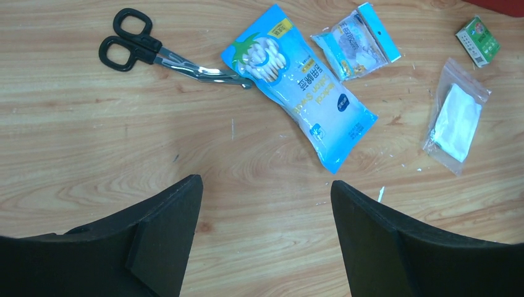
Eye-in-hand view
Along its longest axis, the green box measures 59 mm.
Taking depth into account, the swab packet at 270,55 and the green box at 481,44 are 300 mm apart.
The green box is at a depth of 355 mm.
